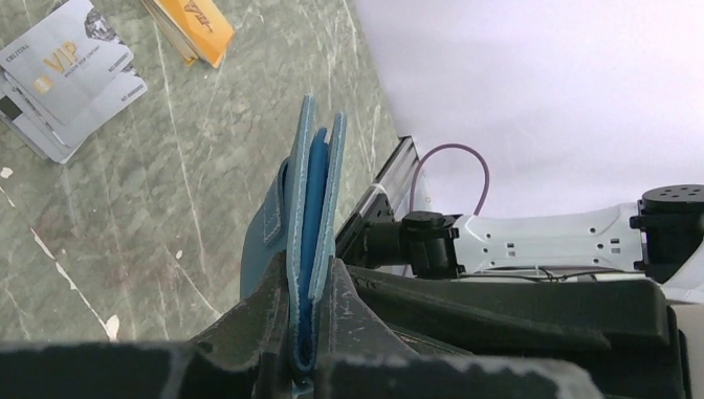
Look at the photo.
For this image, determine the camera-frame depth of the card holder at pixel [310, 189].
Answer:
12.1 cm
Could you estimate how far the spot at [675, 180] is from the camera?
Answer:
74.0 cm
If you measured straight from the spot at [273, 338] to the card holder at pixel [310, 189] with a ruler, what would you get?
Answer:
5.0 cm
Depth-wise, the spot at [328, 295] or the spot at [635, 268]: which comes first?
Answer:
The spot at [328, 295]
